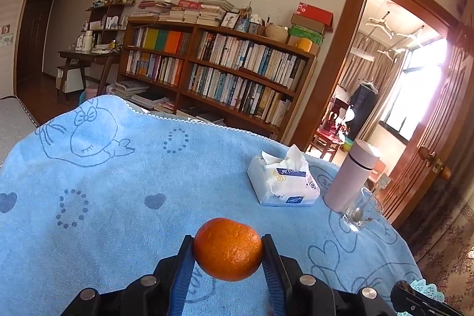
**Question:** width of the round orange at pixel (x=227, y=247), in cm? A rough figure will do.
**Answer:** Probably around 4 centimetres.

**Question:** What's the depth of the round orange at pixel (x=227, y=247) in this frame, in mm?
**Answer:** It's about 100 millimetres away.

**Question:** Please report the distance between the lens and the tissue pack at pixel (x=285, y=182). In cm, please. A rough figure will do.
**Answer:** That's 36 centimetres.

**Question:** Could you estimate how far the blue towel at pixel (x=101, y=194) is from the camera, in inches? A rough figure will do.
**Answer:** 10 inches or so.

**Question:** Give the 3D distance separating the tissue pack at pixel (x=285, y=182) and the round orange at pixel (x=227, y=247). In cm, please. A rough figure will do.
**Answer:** approx 28 centimetres

